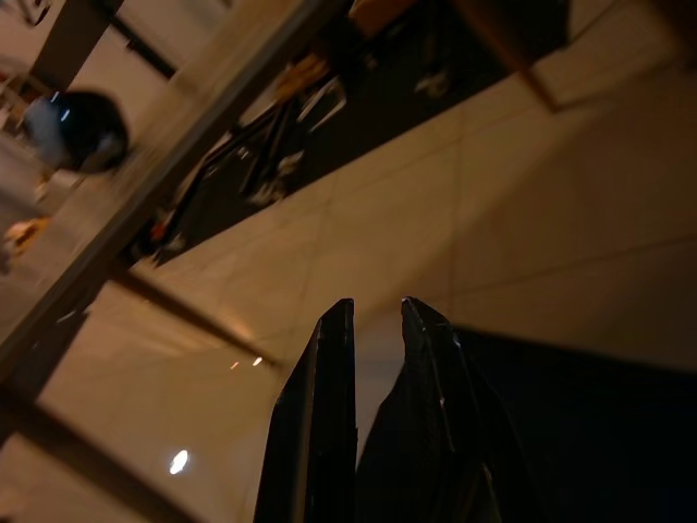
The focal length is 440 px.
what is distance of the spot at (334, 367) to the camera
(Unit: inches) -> 3 inches
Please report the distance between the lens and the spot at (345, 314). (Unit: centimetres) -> 10 centimetres
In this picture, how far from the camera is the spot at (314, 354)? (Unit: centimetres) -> 8 centimetres
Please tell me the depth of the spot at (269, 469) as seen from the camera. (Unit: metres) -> 0.07 metres
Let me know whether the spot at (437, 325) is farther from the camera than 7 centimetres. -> yes
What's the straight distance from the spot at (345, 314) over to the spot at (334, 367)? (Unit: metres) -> 0.02 metres
